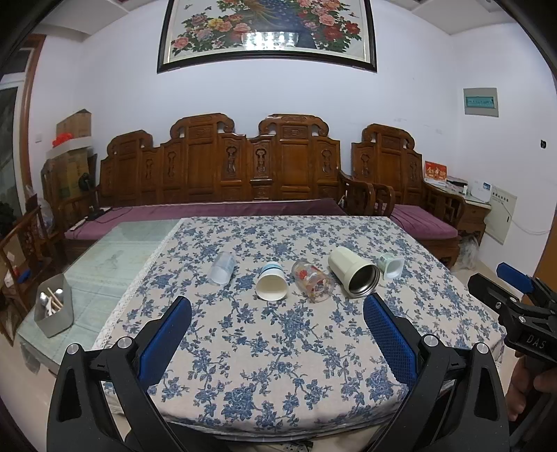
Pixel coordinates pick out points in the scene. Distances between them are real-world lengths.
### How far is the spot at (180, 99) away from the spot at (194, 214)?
98.2 centimeters.

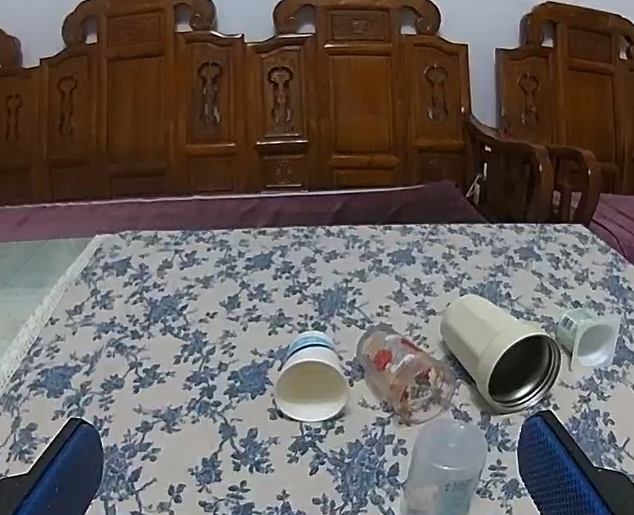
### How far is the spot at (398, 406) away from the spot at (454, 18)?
143.9 centimeters.

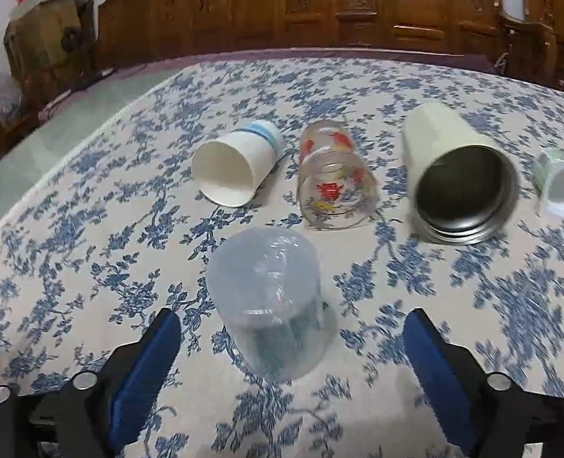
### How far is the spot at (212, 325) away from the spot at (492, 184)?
24.9 centimeters.

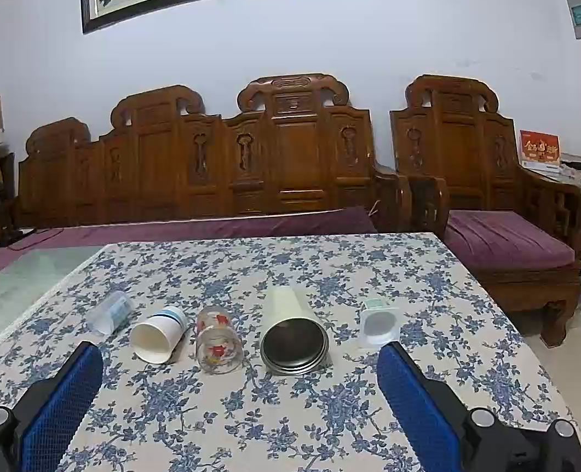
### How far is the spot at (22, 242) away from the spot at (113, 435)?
165.1 centimeters.

